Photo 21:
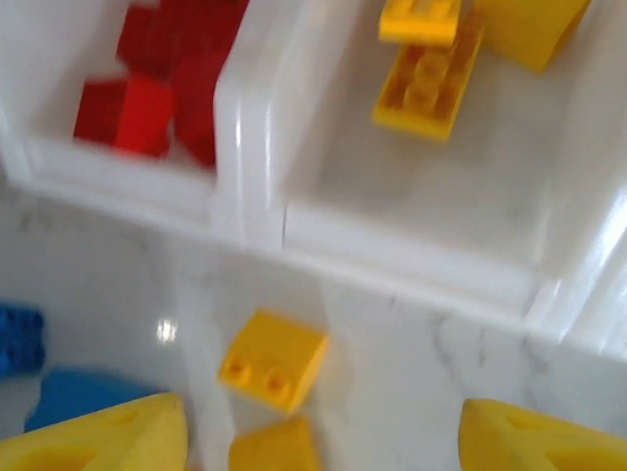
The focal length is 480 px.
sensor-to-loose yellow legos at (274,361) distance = 7 inches.
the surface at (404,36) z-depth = 8 inches.
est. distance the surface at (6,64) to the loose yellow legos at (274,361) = 6 inches.
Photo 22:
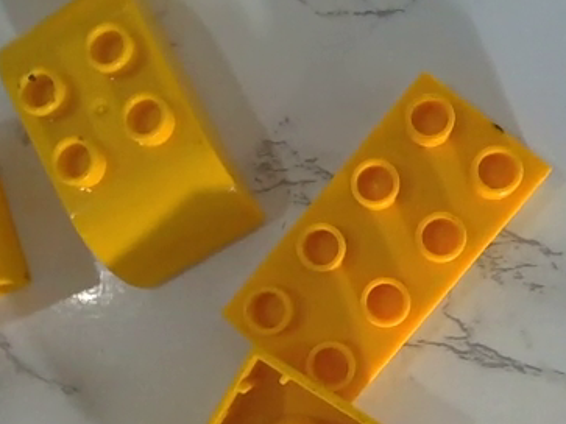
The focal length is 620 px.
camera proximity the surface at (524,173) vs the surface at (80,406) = The surface at (524,173).
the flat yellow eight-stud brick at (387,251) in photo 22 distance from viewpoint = 5 inches.
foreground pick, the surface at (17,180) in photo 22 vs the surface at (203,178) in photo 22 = The surface at (203,178) in photo 22.
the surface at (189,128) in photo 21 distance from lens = 8 inches.
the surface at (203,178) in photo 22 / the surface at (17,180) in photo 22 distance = 2 inches.
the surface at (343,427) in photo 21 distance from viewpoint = 8 inches.
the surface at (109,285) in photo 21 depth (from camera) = 9 inches.
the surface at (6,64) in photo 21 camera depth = 8 inches.
